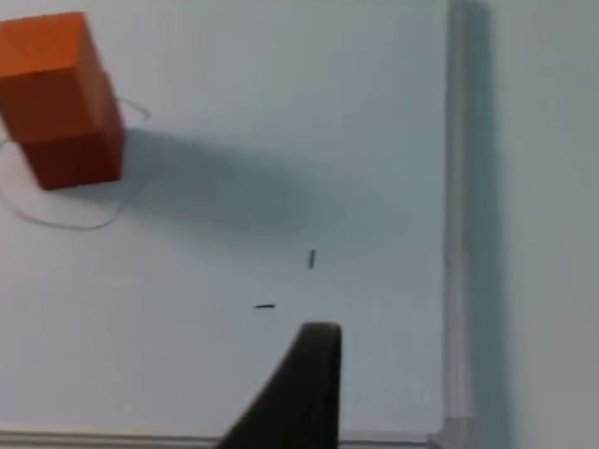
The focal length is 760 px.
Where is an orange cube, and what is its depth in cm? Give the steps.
Position in the image: (48, 85)
Edge pixels: (34, 16), (57, 139)
Size in pixels = √((57 − 34)² + (139 − 16)²) = 125 px
True size ≈ 7.1 cm
Depth = focal length × true size / size in pixels = 760 × 7.1 / 125 = 43.2 cm
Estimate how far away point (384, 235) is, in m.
0.471
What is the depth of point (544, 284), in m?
0.453
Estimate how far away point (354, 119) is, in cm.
53.7
